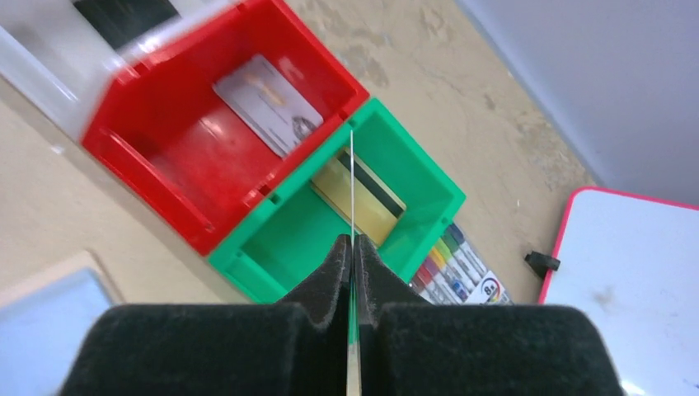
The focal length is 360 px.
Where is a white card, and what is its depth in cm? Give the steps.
Position in the image: (283, 119)
Edges: (246, 124), (289, 83)
Span in pixels = sqrt((289 - 246)^2 + (124 - 83)^2) = 59 px
Real span: about 5.8 cm
Distance from the camera = focal length * real span / span in pixels = 360 * 5.8 / 59 = 35.4 cm
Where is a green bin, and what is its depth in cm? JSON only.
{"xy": [275, 247], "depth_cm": 31.5}
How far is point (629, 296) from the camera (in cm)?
36.1
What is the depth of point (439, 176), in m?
0.310
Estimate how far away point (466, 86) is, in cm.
45.4
